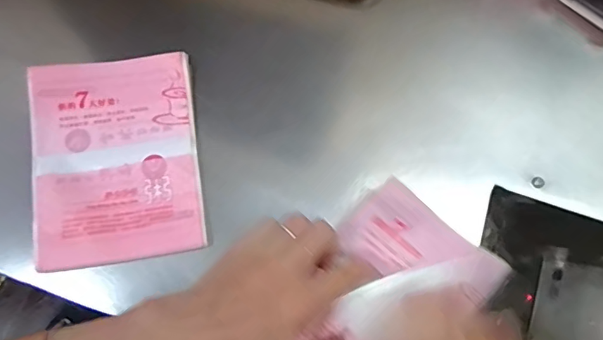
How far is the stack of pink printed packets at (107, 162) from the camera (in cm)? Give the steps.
Edge pixels: (98, 62), (119, 263)
Actual size ≈ 15.9 cm
Size in the image = √((119 - 98)² + (263 - 62)²) = 202 px
Focal length ≈ 490 px
Distance = focal length · actual size / size in the image = 490 · 15.9 / 202 = 38.6 cm
